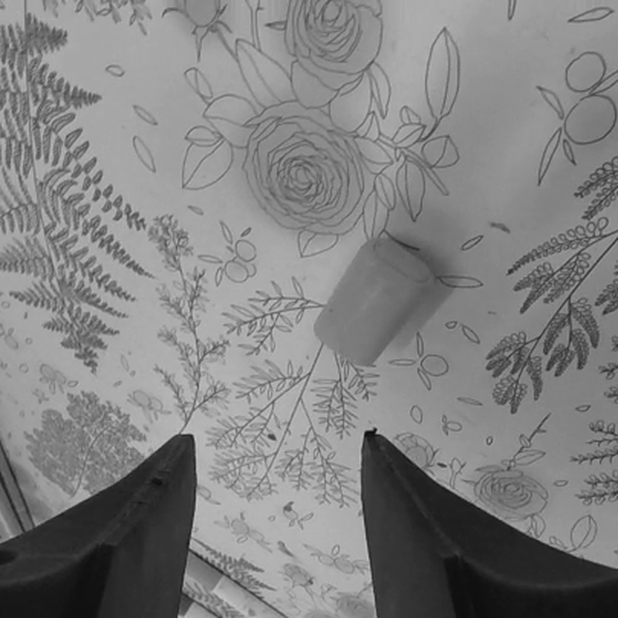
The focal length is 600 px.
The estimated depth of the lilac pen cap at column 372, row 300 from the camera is 18 cm.
